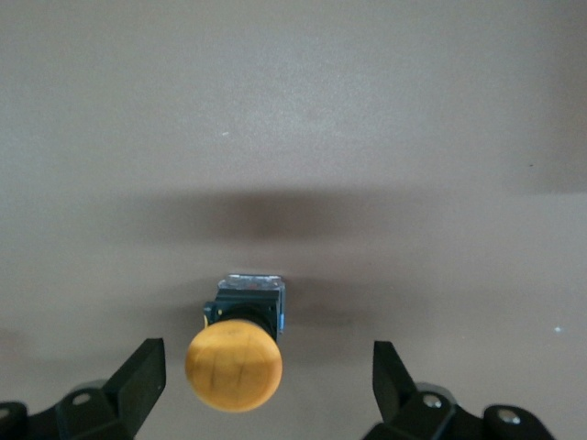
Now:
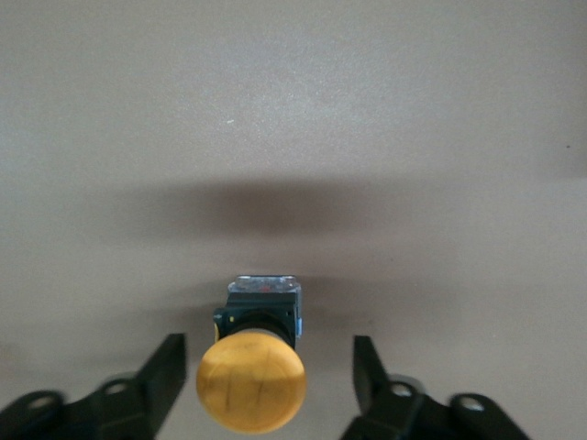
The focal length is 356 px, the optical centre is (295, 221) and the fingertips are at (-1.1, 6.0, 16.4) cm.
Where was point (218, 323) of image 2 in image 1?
[208, 315]
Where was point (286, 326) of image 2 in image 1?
[268, 319]
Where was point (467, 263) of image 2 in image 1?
[439, 269]
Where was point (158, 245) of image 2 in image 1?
[156, 244]
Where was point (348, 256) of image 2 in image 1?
[329, 259]
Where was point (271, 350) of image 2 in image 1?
[252, 337]
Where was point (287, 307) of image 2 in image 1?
[270, 303]
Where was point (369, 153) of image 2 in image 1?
[350, 166]
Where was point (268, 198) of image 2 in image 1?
[258, 204]
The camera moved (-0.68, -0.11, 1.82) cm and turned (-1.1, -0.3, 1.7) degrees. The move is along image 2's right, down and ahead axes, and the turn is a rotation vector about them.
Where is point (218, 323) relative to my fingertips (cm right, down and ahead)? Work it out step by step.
In image 1: (208, 315)
Lens distortion: small
With the camera's turn undone = (208, 315) rotated by (1.1, 0.3, -1.7) degrees = (213, 310)
Parallax in y = 310 - 323 = -13 px
Pixels from centre = 310 - 221 = 89 px
Depth = (focal length * move down - pixels from centre * move ahead) / parallax = (356 * (-0.11) - 89 * 1.82) / (-13) = (-39.16 - 161.98) / (-13) = -201.14 / (-13) = 15.5 cm
Right of the camera = (x - centre x) * depth / focal length = (218 - 295) * 15.5 / 356 = -3.4 cm
Down from the camera = (y - centre y) * depth / focal length = (323 - 221) * 15.5 / 356 = 4.4 cm
From the fingertips = (right, down, depth) - fingertips = (-3.4, 4.4, 15.5) - (-1.1, 6.0, 16.4) = (-2.3, -1.6, -0.9) cm
Between the fingers? maybe
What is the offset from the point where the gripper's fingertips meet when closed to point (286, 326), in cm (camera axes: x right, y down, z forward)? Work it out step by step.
In image 1: (268, 319)
Lens distortion: small
With the camera's turn undone = (268, 319) rotated by (1.1, 0.3, -1.7) degrees = (273, 312)
Parallax in y = 312 - 326 = -14 px
Pixels from centre = 312 - 221 = 91 px
Depth = (focal length * move down - pixels from centre * move ahead) / parallax = (356 * (-0.11) - 91 * 1.82) / (-14) = (-39.16 - 165.62) / (-14) = -204.78 / (-14) = 14.6 cm
Right of the camera = (x - centre x) * depth / focal length = (286 - 295) * 14.6 / 356 = -0.4 cm
Down from the camera = (y - centre y) * depth / focal length = (326 - 221) * 14.6 / 356 = 4.3 cm
From the fingertips = (right, down, depth) - fingertips = (-0.4, 4.3, 14.6) - (-1.1, 6.0, 16.4) = (0.7, -1.7, -1.8) cm
Between the fingers? no
